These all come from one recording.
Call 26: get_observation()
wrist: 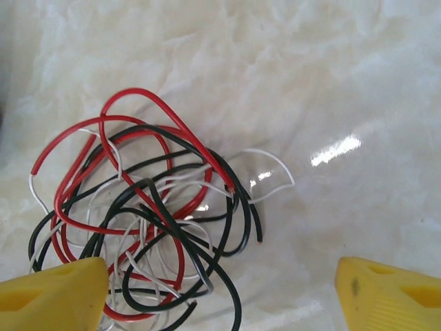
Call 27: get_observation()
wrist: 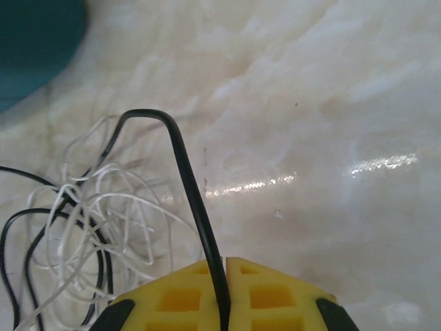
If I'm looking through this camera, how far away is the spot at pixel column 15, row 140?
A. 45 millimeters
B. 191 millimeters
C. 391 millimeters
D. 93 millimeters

B

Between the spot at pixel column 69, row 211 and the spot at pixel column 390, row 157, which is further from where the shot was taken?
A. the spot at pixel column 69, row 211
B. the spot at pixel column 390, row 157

A

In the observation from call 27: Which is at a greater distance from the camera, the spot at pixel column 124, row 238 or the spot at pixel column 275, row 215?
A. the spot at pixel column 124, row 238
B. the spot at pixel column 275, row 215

A

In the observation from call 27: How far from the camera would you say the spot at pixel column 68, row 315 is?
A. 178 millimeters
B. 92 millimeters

A

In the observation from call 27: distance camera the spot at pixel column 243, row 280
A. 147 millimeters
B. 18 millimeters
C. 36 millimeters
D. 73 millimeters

D

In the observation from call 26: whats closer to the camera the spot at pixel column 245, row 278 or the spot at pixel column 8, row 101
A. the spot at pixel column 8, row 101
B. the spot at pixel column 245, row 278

B

